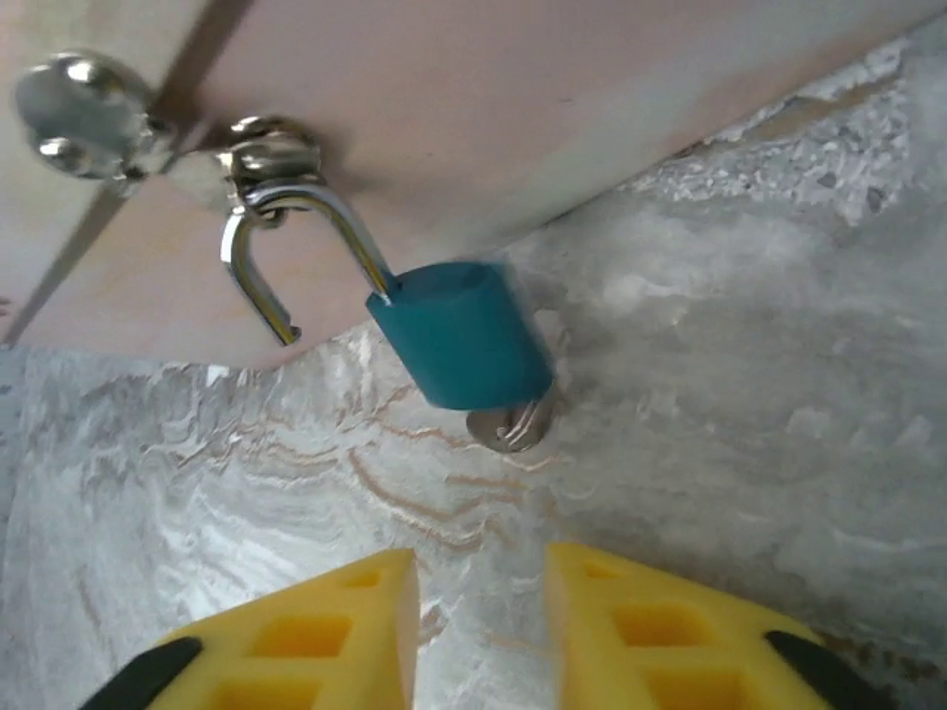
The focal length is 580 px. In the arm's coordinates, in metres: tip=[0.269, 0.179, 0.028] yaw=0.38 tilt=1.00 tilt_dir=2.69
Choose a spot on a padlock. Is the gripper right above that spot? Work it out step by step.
Padlock: at (457, 339)
Spot straight below the gripper: (552, 564)
Gap right in the image ≈ 0.009 m, ignoring height (the point only appears left of the landing spot because of the viewpoint)
Gap up in the image ≈ 0.035 m
Image right, in the arm's axes = (cos(yaw), sin(yaw)) = (cos(0.38), sin(0.38)) = (0.929, 0.371)
Image up, in the arm's axes = (-sin(yaw), cos(yaw)) = (-0.371, 0.929)
Move = gap right × image right + gap up × image up = 0.009 × (0.929, 0.371) + 0.035 × (-0.371, 0.929) = (-0.005, 0.036) m
New position = tip + move = (0.269, 0.179) + (-0.005, 0.036) = (0.264, 0.215) m
Distance to move = √((-0.005)² + 0.036²) = 0.036 m
Lined up (within 0.02 m)? 0.036 ≥ 0.02, so no
